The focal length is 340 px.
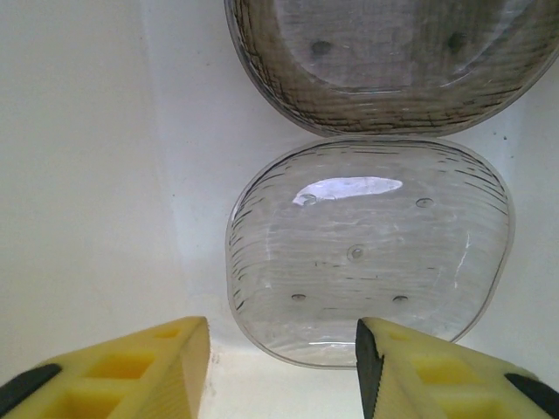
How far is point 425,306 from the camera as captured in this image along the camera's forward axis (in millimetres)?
207

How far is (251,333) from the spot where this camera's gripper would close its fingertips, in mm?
127

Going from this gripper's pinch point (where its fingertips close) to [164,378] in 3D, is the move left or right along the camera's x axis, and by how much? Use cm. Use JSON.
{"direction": "left", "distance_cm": 2.2}

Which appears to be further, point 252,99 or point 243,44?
point 252,99

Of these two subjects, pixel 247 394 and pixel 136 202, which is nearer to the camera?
pixel 136 202

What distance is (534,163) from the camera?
18.5 centimetres

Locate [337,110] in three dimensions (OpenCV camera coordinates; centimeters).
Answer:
(3.0, -4.8, 16.4)

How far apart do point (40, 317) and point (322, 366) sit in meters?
0.183

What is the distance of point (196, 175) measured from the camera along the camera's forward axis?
0.187 metres

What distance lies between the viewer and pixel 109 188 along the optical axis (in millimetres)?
189

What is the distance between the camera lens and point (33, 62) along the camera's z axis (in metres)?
0.168

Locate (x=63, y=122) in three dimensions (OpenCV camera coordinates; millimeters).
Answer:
(-110, -46, 177)

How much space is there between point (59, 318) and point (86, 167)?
0.338 ft

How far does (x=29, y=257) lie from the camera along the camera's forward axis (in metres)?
0.202

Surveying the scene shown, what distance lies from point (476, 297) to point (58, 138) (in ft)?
0.831

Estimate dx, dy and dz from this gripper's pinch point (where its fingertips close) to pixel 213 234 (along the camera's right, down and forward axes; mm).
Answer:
(-37, -21, 105)

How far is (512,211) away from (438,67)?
91 mm

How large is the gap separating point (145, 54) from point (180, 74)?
19 millimetres

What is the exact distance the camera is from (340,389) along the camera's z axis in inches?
9.21

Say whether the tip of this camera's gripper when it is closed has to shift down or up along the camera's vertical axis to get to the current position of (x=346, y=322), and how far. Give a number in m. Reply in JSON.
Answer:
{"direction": "down", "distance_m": 0.034}

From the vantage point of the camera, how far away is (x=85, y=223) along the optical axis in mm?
195

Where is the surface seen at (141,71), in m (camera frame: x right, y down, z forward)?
(-0.066, -0.069, 0.170)

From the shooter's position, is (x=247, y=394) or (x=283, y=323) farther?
(x=247, y=394)

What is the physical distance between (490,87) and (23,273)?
0.273 meters

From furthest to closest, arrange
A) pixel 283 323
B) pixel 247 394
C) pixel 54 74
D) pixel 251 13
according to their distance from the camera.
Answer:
pixel 247 394
pixel 283 323
pixel 54 74
pixel 251 13

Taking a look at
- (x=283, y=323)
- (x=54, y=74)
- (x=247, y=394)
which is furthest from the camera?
(x=247, y=394)

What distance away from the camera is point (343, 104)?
165 mm
